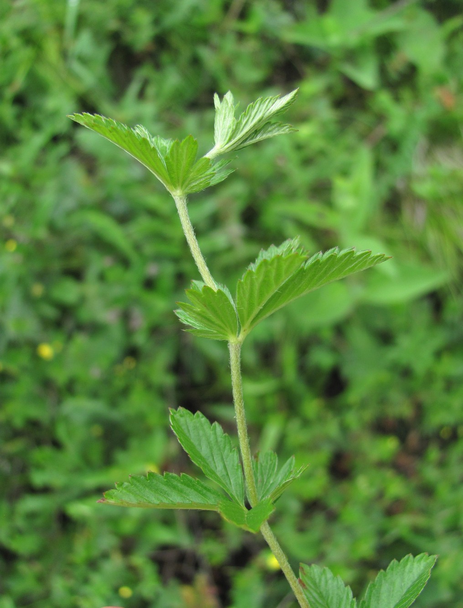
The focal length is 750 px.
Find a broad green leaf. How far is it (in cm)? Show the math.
Pixel: (159, 154)
Opposite edges: (73, 114), (218, 182)
Size in the image = √((218 - 73)² + (182 - 114)²) = 160 px
True size ≈ 2.7 cm
Distance = focal length × true size / size in the image = 750 × 2.7 / 160 = 12.7 cm
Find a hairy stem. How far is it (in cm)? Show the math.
Pixel: (241, 420)
Opposite edges: (231, 342), (252, 505)
Size in the image = √((252 - 231)² + (505 - 342)²) = 164 px
True size ≈ 2.8 cm
Distance = focal length × true size / size in the image = 750 × 2.8 / 164 = 12.8 cm
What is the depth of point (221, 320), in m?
0.131
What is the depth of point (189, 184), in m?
0.132
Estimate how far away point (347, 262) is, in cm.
12.8
